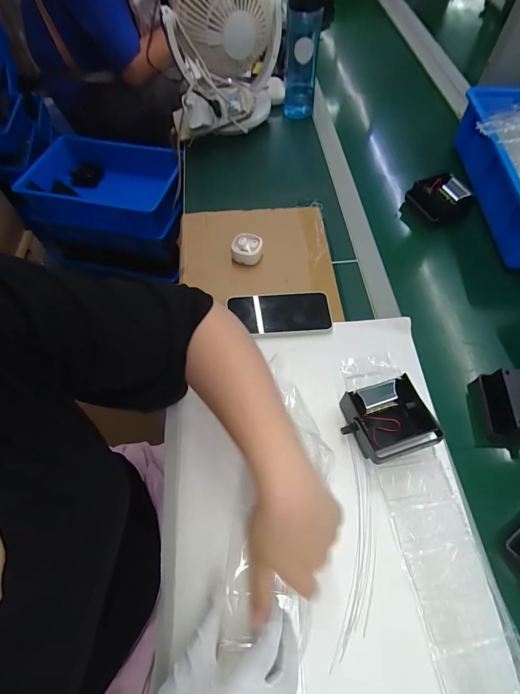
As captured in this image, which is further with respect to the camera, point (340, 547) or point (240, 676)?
point (340, 547)

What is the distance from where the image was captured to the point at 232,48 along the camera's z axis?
784 millimetres

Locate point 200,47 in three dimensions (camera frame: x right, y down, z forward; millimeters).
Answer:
(-124, -626, 796)

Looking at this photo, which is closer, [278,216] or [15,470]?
[15,470]

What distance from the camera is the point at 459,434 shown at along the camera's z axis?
0.453 m

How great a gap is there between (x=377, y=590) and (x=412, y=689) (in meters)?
0.085

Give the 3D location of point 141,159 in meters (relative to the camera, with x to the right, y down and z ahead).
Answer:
(-0.368, -0.571, 1.138)

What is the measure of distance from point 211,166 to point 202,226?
0.289m

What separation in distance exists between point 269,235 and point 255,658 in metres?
0.601

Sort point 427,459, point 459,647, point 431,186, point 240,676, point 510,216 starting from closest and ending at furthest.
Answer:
1. point 240,676
2. point 459,647
3. point 427,459
4. point 510,216
5. point 431,186

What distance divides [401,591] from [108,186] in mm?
1389

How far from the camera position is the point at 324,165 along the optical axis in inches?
32.79

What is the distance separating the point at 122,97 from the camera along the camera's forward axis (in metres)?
1.400

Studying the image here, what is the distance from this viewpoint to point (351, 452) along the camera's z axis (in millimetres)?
426

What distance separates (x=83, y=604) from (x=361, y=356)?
41.8cm

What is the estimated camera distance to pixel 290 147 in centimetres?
88.7

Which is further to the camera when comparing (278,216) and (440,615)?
(278,216)

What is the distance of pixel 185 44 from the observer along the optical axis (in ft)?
2.710

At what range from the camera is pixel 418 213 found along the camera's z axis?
67.5 cm

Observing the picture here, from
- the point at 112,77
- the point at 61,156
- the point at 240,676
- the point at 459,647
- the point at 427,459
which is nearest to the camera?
the point at 240,676

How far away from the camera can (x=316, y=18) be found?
0.802 metres

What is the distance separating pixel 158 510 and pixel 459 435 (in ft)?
1.447

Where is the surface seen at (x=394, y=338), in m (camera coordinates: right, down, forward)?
(0.202, -0.007, 0.516)
